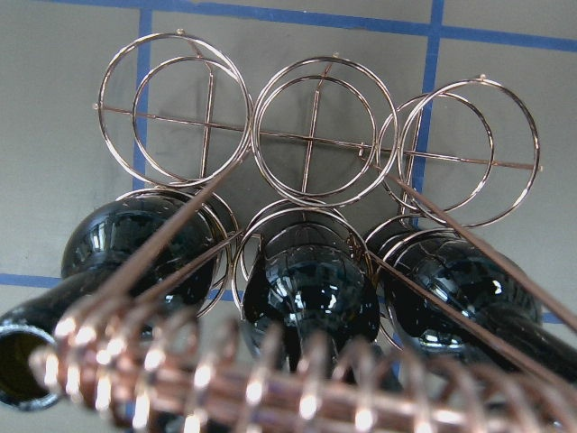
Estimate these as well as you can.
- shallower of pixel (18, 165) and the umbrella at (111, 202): Not in this picture.
